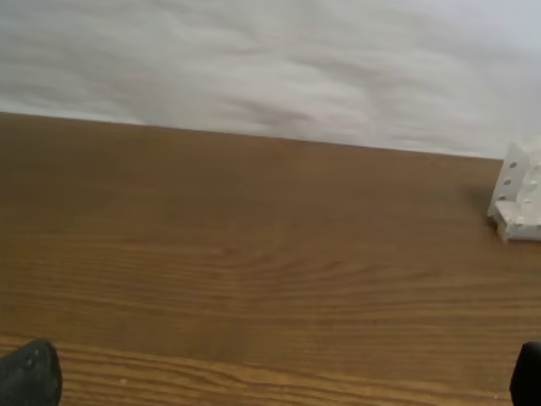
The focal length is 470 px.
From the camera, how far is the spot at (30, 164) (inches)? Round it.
Its depth is about 21 in.

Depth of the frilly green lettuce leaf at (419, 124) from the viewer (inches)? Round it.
I'd need a view that shows the frilly green lettuce leaf, and this one doesn't.

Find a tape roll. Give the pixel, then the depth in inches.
This photo doesn't show any tape roll.

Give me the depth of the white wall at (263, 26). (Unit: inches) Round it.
I'd estimate 22 in.

